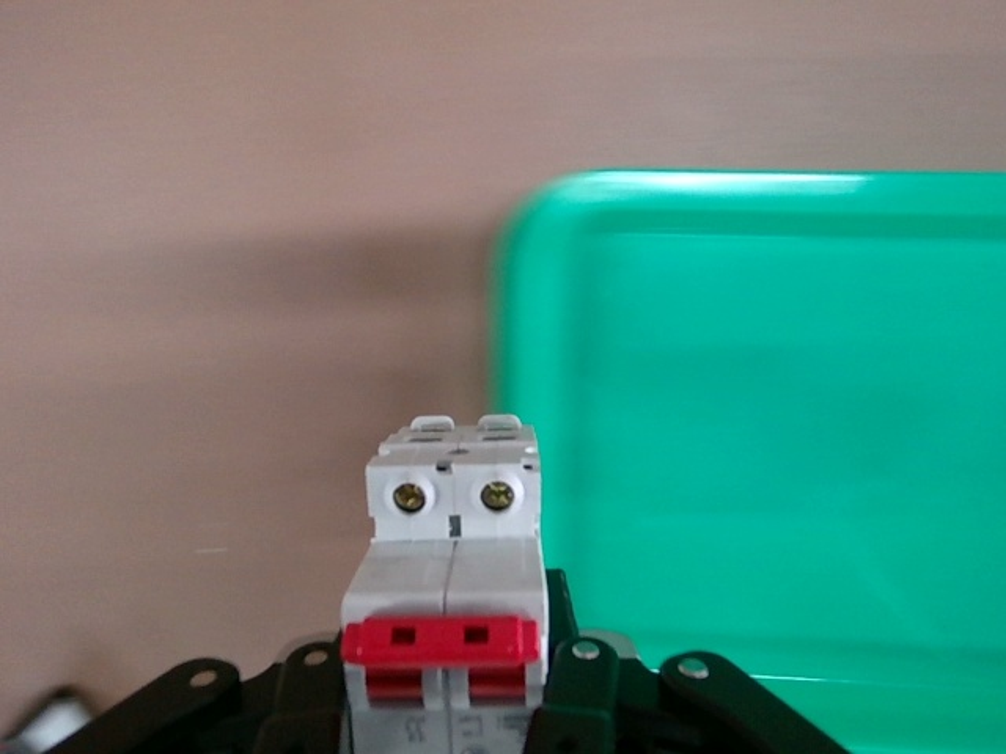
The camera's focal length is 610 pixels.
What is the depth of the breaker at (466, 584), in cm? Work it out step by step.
True size ≈ 3.6 cm
Opposite edges: (349, 584), (546, 584)
Size in the image = 546 - 349 = 197 px
Depth = focal length × true size / size in the image = 610 × 3.6 / 197 = 11.1 cm
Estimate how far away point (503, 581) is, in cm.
11.0
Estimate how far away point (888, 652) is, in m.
0.291
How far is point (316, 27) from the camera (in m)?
0.231
